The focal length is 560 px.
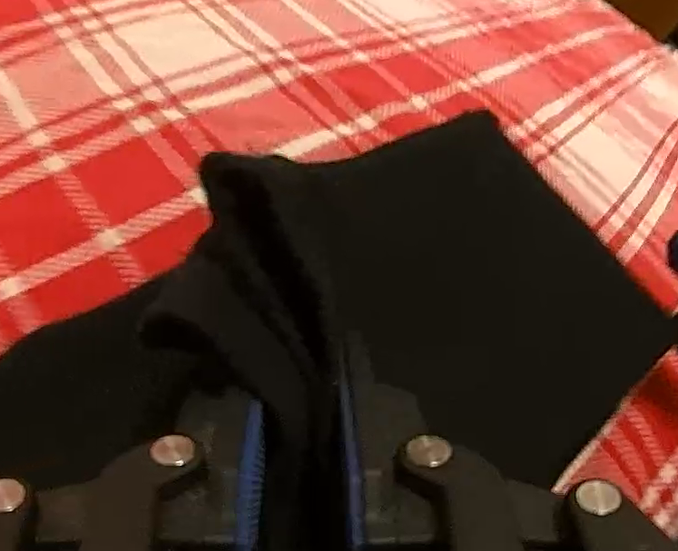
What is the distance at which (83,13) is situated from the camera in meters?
0.230

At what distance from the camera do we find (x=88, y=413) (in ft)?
0.452

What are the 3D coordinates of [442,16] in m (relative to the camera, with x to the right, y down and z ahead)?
(0.073, -0.174, 0.345)

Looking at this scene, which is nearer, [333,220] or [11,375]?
[11,375]

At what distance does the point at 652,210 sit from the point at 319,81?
19.5cm

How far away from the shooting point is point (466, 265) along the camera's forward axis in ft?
0.603

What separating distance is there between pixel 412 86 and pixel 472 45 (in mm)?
87

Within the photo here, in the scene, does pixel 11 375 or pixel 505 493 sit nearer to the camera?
pixel 505 493

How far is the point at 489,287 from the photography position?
0.602ft

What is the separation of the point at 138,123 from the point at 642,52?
455 millimetres

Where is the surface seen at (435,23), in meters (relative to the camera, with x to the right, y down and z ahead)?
(0.065, -0.163, 0.332)

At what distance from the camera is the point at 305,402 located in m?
0.107

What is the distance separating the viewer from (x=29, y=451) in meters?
0.127

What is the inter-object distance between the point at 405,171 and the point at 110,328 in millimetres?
112

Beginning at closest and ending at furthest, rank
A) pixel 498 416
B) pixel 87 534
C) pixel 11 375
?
1. pixel 87 534
2. pixel 11 375
3. pixel 498 416

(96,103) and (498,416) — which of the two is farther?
(96,103)

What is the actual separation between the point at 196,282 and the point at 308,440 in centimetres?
3.9

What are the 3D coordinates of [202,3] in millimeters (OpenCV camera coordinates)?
(-72, -143, 262)

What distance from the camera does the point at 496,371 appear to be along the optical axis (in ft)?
0.566

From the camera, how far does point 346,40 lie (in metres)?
0.286

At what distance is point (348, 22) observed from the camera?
0.977 ft

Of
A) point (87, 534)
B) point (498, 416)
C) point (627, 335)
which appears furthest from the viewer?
point (627, 335)

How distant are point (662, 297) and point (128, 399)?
23.4 centimetres
